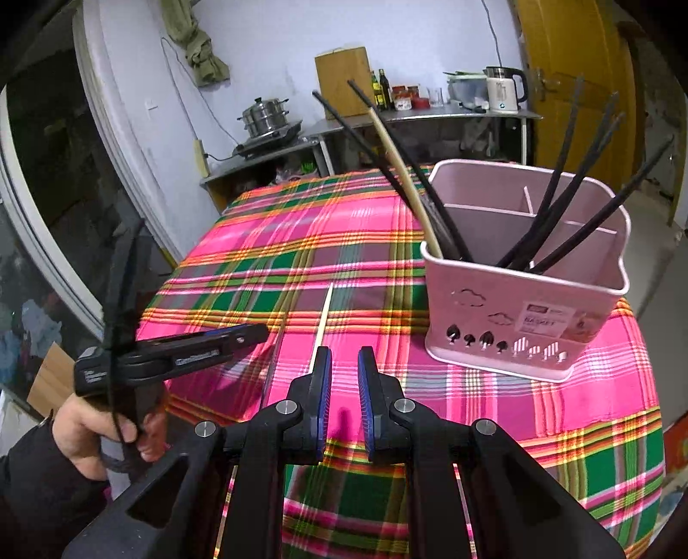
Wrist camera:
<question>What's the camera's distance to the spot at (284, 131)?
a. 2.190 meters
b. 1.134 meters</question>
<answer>b</answer>
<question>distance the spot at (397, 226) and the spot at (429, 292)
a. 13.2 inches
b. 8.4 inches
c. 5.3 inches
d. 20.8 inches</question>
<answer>b</answer>
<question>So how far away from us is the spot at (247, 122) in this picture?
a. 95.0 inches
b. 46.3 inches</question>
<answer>b</answer>
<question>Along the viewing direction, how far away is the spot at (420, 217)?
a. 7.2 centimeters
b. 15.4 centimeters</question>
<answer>b</answer>
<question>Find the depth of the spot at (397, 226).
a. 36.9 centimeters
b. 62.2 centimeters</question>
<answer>a</answer>
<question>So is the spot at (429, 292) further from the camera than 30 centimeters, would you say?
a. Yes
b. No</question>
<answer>b</answer>
